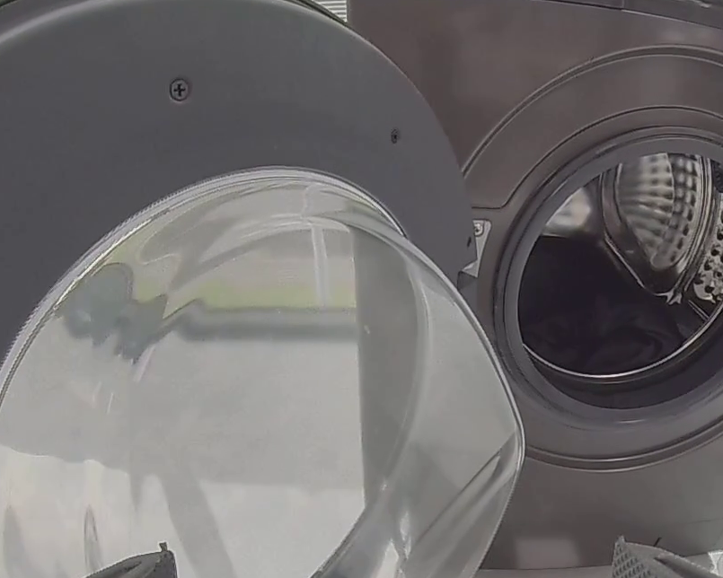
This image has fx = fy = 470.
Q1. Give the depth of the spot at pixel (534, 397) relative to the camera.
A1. 473mm

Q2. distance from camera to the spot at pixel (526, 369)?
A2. 459mm

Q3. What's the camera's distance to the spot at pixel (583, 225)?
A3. 679mm

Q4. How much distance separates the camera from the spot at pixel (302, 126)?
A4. 200mm

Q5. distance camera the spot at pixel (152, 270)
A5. 168mm

